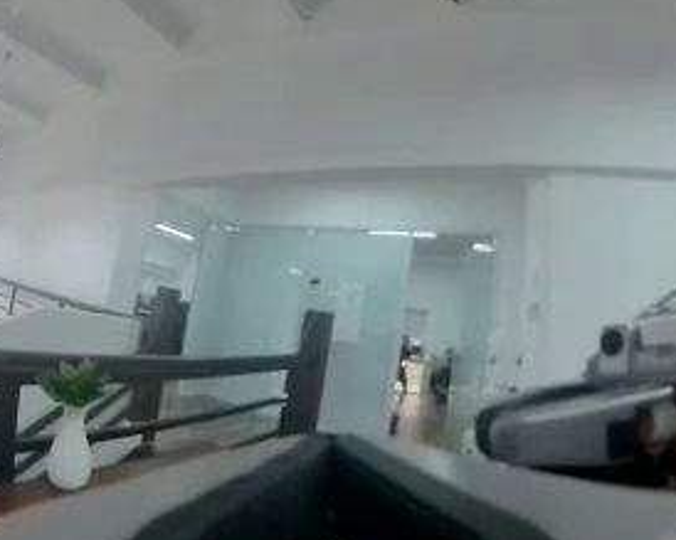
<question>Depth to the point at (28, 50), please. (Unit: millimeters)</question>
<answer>2956 millimeters</answer>
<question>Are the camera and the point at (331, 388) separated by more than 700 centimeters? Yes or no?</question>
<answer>no</answer>
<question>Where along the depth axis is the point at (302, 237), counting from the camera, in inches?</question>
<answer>188.9 inches</answer>
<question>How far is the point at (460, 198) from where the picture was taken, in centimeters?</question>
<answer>403.0 centimeters</answer>
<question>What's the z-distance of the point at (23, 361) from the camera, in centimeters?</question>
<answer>70.8 centimeters</answer>
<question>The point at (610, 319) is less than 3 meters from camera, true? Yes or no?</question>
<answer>yes</answer>
